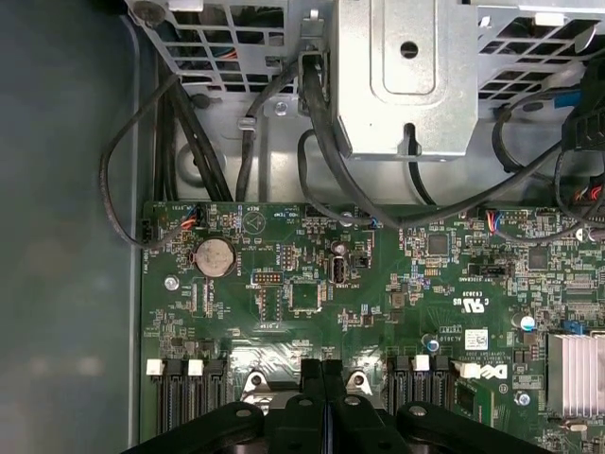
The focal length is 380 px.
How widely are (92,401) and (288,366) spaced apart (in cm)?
9.4

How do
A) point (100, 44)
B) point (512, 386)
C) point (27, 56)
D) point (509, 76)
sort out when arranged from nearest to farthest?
1. point (27, 56)
2. point (100, 44)
3. point (509, 76)
4. point (512, 386)

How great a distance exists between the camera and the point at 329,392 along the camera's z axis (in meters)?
0.12

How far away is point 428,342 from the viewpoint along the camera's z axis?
200mm

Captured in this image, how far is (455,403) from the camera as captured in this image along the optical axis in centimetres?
19.6

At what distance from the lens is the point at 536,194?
22.2 cm

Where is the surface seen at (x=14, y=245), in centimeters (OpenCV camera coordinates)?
(-8.4, 0.4, 10.9)

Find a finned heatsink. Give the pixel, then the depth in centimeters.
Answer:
(577, 363), 20.0 centimeters

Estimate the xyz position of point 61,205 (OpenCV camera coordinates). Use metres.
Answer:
(-0.086, -0.009, 0.134)

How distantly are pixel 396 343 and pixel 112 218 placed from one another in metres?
0.16

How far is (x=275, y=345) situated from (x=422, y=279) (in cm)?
8.8

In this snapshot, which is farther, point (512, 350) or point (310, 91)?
point (512, 350)

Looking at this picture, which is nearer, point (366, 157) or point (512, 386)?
point (366, 157)

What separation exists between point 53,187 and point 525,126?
0.25 metres

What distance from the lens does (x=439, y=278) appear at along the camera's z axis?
0.683ft

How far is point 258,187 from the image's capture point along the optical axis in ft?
0.72

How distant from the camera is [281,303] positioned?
204 mm

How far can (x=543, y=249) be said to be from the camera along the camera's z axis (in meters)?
0.21
